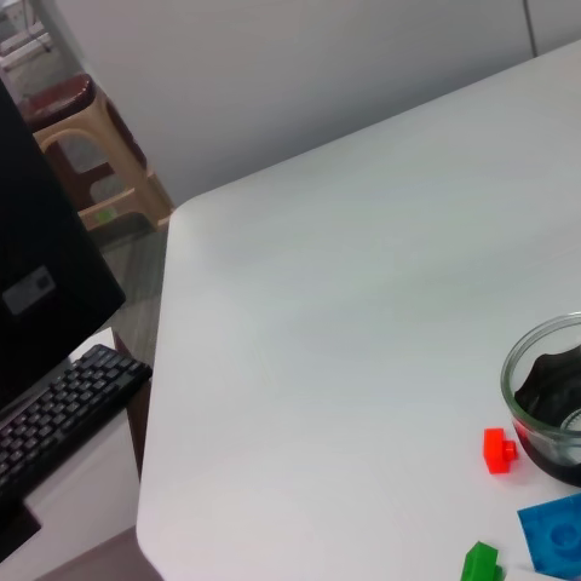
**Is the red block at (500, 448) more or less of a hazard to an arm working on the right side of the view than to one on the left? Answer in JSON.**
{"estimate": "more"}

**To push the blue block at (565, 531) off the nearer of the photo's left and right edges, which side of it do I poke, left or right? Answer in JSON.**
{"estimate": "left"}

